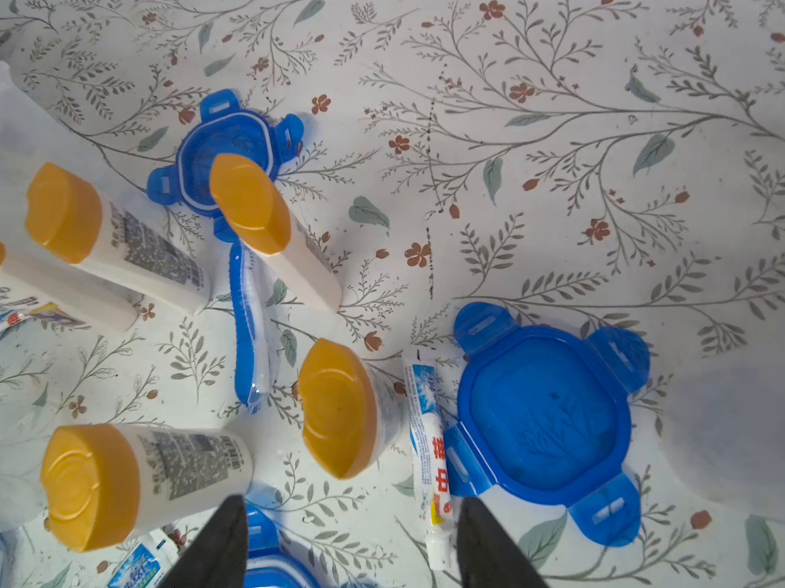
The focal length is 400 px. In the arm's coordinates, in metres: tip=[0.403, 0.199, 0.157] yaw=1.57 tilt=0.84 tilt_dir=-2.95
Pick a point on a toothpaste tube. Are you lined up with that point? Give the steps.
Toothpaste tube: pixel (426, 428)
Going straight down, the gripper lands at: (407, 483)
Error right in the picture ≈ 0.013 m
Error up in the picture ≈ 0.026 m
Picture right, in the arm's axes = (cos(yaw), sin(yaw)) = (cos(1.57), sin(1.57)) = (0.001, 1.000)
Picture up, in the arm's axes = (-sin(yaw), cos(yaw)) = (-1.000, 0.001)
Move = error right × picture right + error up × picture up = 0.013 × (0.001, 1.000) + 0.026 × (-1.000, 0.001) = (-0.026, 0.013) m
Goal = tip + move = (0.403, 0.199) + (-0.026, 0.013) = (0.377, 0.212) m
Distance to move = √((-0.026)² + 0.013²) = 0.029 m
Lined up (within 0.02 m)? 0.029 ≥ 0.02, so no
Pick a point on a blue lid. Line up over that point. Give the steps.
Blue lid: pixel (542, 436)
Going straight down, the gripper lands at: (407, 483)
Error right in the picture ≈ 0.074 m
Error up in the picture ≈ 0.023 m
Picture right, in the arm's axes = (cos(yaw), sin(yaw)) = (cos(1.57), sin(1.57)) = (0.001, 1.000)
Picture up, in the arm's axes = (-sin(yaw), cos(yaw)) = (-1.000, 0.001)
Move = error right × picture right + error up × picture up = 0.074 × (0.001, 1.000) + 0.023 × (-1.000, 0.001) = (-0.023, 0.074) m
Goal = tip + move = (0.403, 0.199) + (-0.023, 0.074) = (0.380, 0.273) m
Distance to move = √((-0.023)² + 0.074²) = 0.077 m
Already lined up (within 0.02 m)? 0.077 ≥ 0.02, so no
